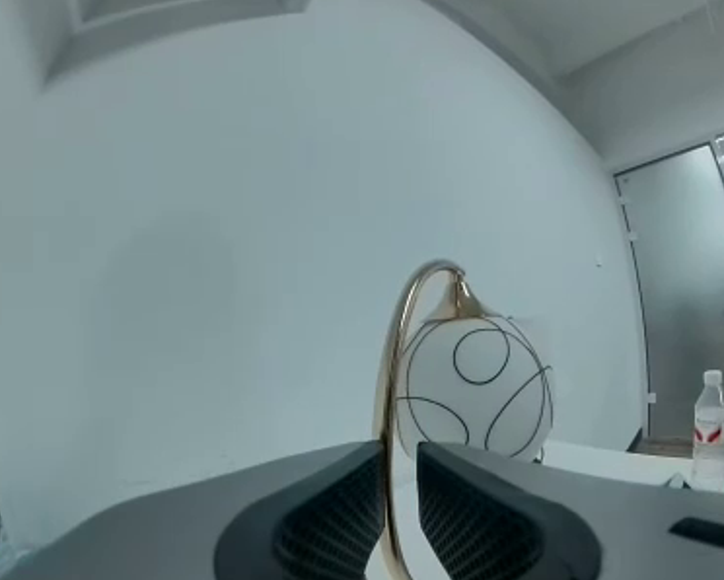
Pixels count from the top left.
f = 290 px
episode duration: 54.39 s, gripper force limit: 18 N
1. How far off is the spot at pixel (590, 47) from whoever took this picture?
Around 161.6cm
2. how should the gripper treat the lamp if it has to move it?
Hold it by the curved gold stem with a gentle grip and move slowly so the round white shade doesn't hit anything.
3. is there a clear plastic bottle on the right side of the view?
Yes, a clear bottle with a white cap is at the right edge.
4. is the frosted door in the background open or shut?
It looks shut.
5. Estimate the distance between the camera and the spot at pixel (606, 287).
Around 139.9cm
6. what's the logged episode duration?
The episode duration is 54.39 s.
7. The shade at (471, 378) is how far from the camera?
Around 16.1cm
